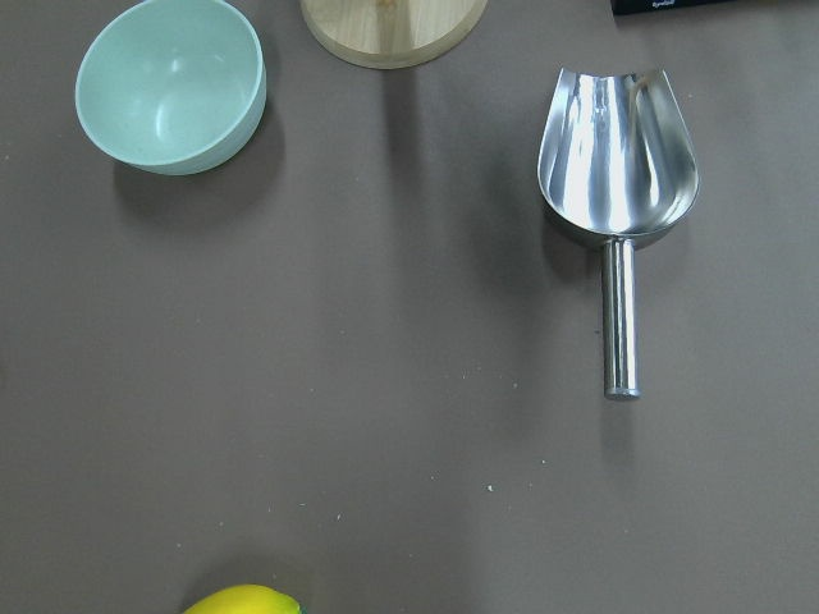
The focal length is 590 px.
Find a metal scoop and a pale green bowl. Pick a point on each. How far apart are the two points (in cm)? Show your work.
Metal scoop: pixel (618, 178), depth ≈ 38.0 cm
Pale green bowl: pixel (172, 88), depth ≈ 45.6 cm
Gap across the image ≈ 32.9 cm
Depth gap = 45.6 − 38.0 = 7.6 cm
Distance = √(gap across the image² + depth gap²) = √(32.9² + 7.6²) = 33.8 cm
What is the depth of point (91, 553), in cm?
38.7
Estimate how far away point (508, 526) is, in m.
0.36
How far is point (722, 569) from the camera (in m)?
0.34
